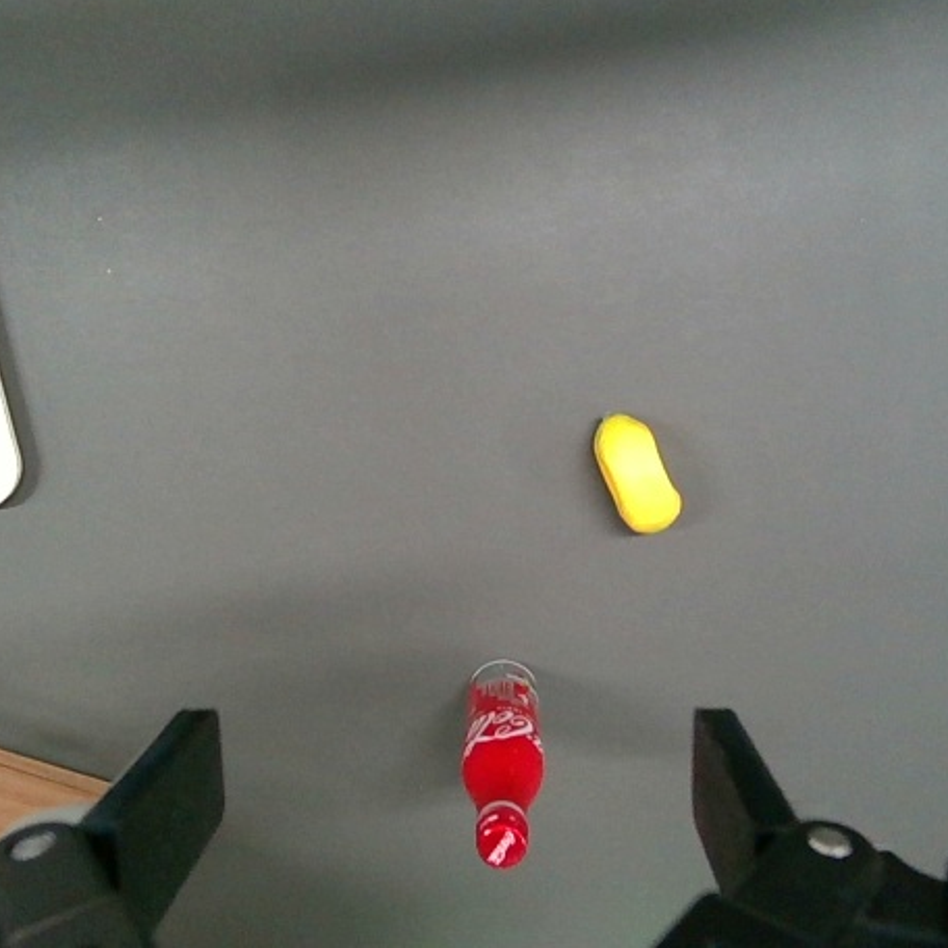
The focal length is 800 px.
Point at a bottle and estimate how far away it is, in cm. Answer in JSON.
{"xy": [504, 749], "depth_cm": 49.5}
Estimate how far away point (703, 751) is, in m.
0.13
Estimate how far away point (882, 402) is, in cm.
58.0
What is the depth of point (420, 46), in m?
0.54
